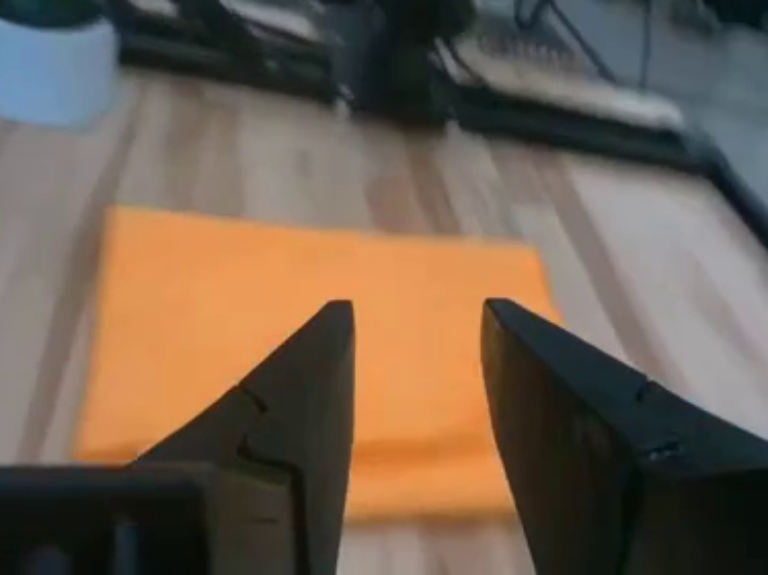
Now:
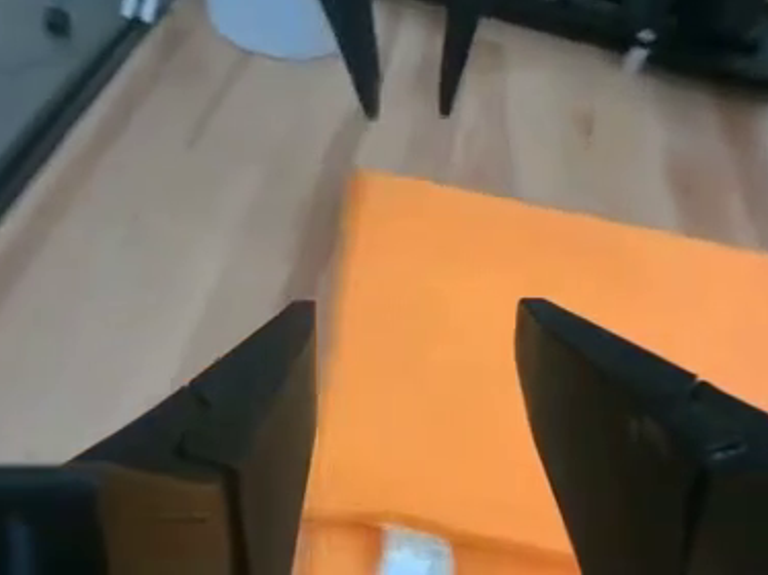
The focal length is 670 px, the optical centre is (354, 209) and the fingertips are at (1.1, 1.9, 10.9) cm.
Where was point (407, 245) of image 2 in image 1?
[158, 263]
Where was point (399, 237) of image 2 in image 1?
[151, 258]
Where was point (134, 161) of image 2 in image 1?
out of view
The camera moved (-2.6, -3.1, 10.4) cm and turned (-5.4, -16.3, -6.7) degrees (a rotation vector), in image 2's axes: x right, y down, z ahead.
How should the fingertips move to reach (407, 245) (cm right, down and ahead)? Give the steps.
Same point in image 1: (158, 263)
Lens distortion: small
Without the rotation = (158, 263) rotated by (5.4, 16.3, 6.7) degrees = (353, 187)
Disparity in y = 187 − 245 = -58 px
Pixels from centre = 187 − 209 = -22 px
Depth = (focal length × move down − pixels from centre × move ahead) ÷ disparity = (670 × (-3.1) − (-22) × 10.4) ÷ (-58) = (-2077 − (-228.8)) ÷ (-58) = -1848.2 ÷ (-58) = 31.9 cm
Right of the camera = (x − centre x) × depth ÷ focal length = (407 − 354) × 31.9 ÷ 670 = 2.5 cm
Down from the camera = (y − centre y) × depth ÷ focal length = (245 − 209) × 31.9 ÷ 670 = 1.7 cm
From the fingertips = (right, down, depth) − fingertips = (2.5, 1.7, 31.9) − (1.1, 1.9, 10.9) = (1.4, -0.2, 21.0) cm
Between the fingers? no
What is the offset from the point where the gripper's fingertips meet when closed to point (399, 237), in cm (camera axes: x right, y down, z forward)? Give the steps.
Same point in image 1: (151, 258)
Lens distortion: small
Without the rotation = (151, 258) rotated by (5.4, 16.3, 6.7) degrees = (347, 182)
Disparity in y = 182 − 237 = -55 px
Pixels from centre = 182 − 209 = -27 px
Depth = (focal length × move down − pixels from centre × move ahead) ÷ disparity = (670 × (-3.1) − (-27) × 10.4) ÷ (-55) = (-2077 − (-280.8)) ÷ (-55) = -1796.2 ÷ (-55) = 32.7 cm
Right of the camera = (x − centre x) × depth ÷ focal length = (399 − 354) × 32.7 ÷ 670 = 2.2 cm
Down from the camera = (y − centre y) × depth ÷ focal length = (237 − 209) × 32.7 ÷ 670 = 1.4 cm
From the fingertips = (right, down, depth) − fingertips = (2.2, 1.4, 32.7) − (1.1, 1.9, 10.9) = (1.1, -0.5, 21.8) cm
Between the fingers? no
